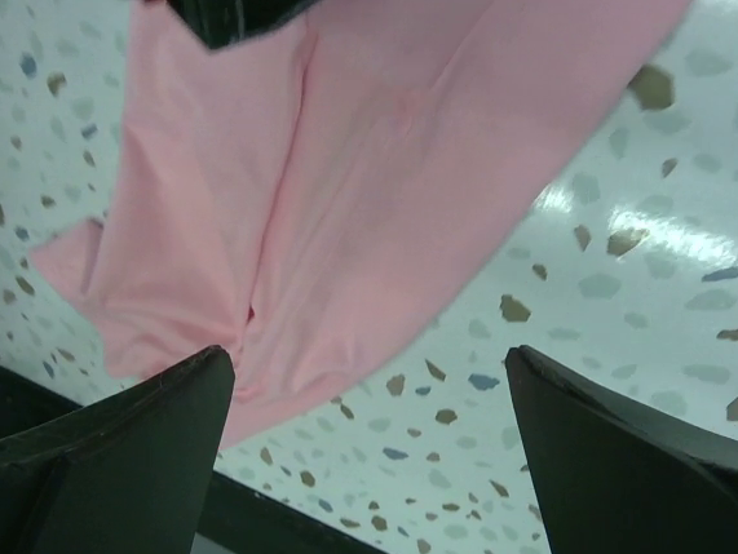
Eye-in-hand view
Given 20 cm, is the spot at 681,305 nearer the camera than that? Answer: No.
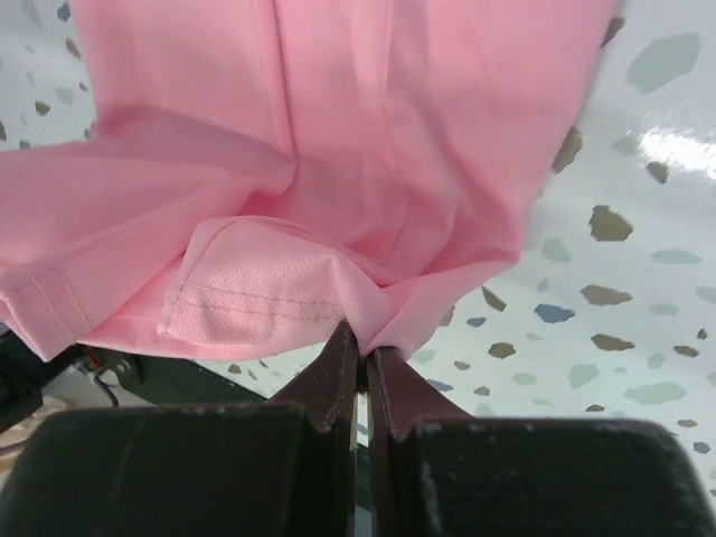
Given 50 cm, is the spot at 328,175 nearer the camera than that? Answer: Yes.
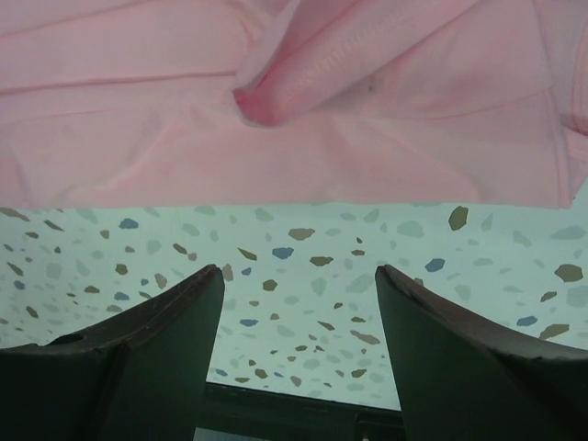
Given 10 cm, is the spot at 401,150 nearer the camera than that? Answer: No.
